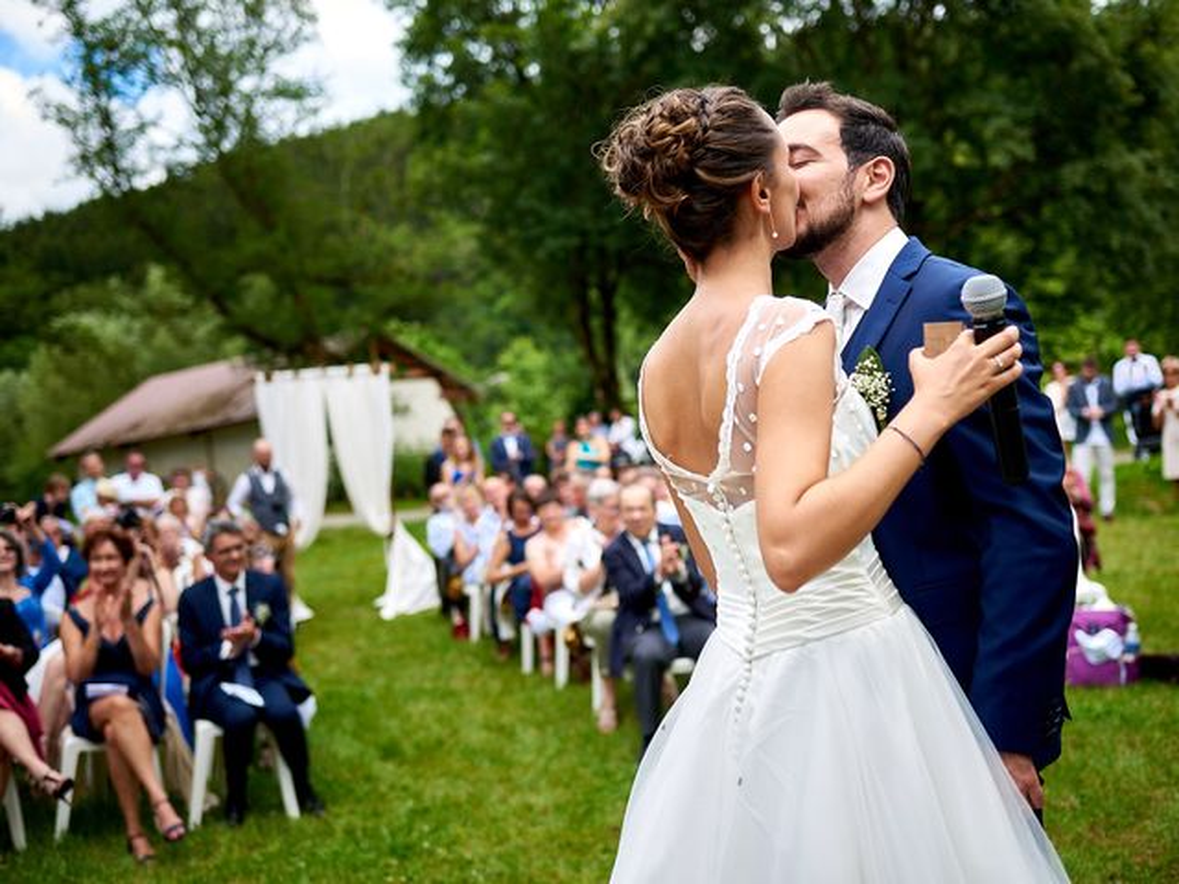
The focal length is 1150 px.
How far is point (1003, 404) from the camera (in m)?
1.77
